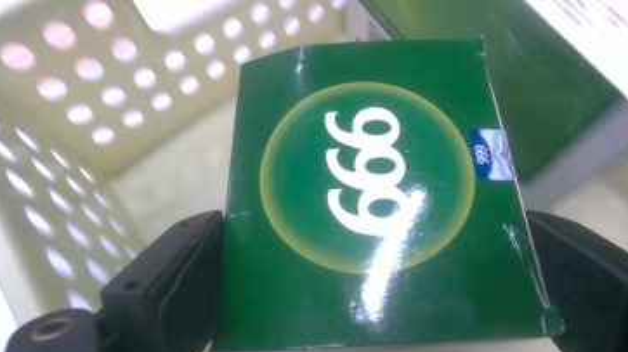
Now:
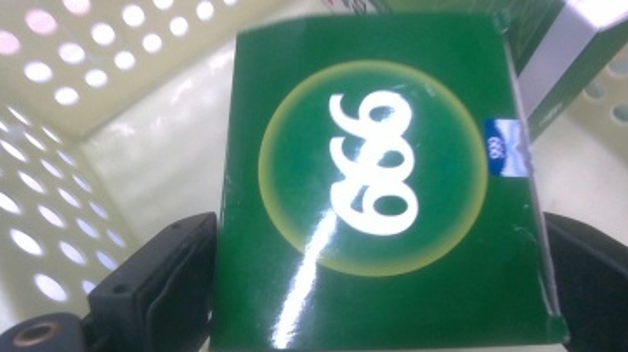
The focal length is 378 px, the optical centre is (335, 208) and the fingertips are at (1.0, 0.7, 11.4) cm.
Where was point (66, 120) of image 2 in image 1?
[100, 158]
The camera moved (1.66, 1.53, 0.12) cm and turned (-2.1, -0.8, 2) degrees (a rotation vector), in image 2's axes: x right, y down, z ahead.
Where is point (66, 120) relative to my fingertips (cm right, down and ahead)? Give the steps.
Same point in image 1: (100, 158)
Lens distortion: small
Without the rotation = (100, 158) rotated by (2.1, 0.8, -2) degrees = (104, 152)
Shift in x = 104 − 66 = 38 px
Pixels from centre = 104 − 335 = -231 px
Depth = (focal length × move right − pixels from centre × move ahead) / shift = (378 × 1.66 − (-231) × 0.12) / 38 = (627.48 − (-27.72)) / 38 = 655.2 / 38 = 17.2 cm
Right of the camera ≈ -12.4 cm
Down from the camera ≈ -4.1 cm
Offset = (right, down, depth) − fingertips = (-12.4, -4.1, 17.2) − (1.0, 0.7, 11.4) = (-13.4, -4.8, 5.8) cm
Between the fingers? no
